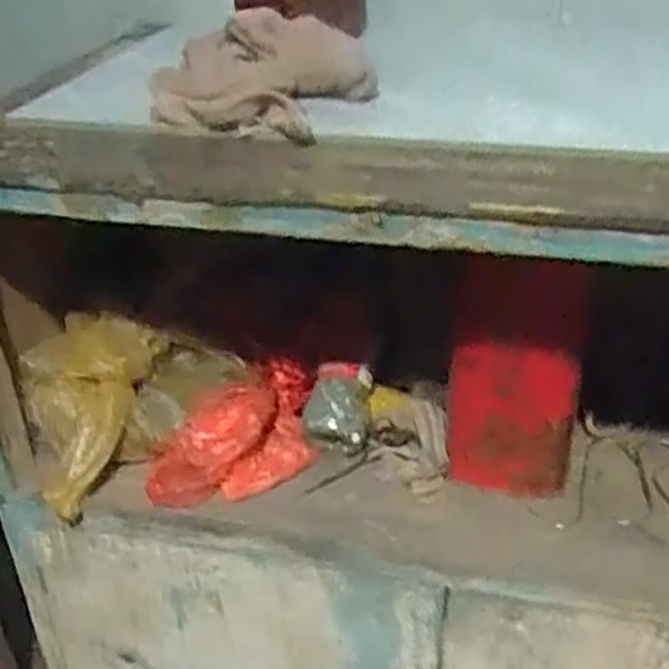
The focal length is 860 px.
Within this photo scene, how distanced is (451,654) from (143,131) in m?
0.547

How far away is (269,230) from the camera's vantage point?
2.005ft

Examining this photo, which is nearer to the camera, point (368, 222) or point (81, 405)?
point (368, 222)

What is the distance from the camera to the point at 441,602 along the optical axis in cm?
77.5

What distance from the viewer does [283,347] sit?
90.3 centimetres

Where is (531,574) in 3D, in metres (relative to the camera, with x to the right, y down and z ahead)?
(0.174, 0.211, 0.753)

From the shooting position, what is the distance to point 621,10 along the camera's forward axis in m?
1.008

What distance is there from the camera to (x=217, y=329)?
89.3 cm

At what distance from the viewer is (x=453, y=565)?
2.497 feet

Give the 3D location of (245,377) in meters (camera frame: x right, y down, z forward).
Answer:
(-0.094, 0.046, 0.917)

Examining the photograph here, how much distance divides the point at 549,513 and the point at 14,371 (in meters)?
0.533

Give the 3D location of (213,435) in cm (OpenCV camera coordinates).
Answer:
(-11.7, 9.7, 82.7)

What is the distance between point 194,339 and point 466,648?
405 mm

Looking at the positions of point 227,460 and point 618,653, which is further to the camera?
point 227,460

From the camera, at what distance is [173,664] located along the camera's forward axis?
899 millimetres

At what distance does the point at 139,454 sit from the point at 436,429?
298 mm

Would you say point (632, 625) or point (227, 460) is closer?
point (632, 625)

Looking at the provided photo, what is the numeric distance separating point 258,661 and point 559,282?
18.92 inches

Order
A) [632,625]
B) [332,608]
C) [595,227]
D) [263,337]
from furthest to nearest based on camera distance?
[263,337], [332,608], [632,625], [595,227]

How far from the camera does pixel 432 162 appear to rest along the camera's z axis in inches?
25.38

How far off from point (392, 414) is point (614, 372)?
0.218m

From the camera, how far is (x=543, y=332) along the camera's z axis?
0.810 metres

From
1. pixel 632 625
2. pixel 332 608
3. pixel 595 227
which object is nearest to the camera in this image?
pixel 595 227
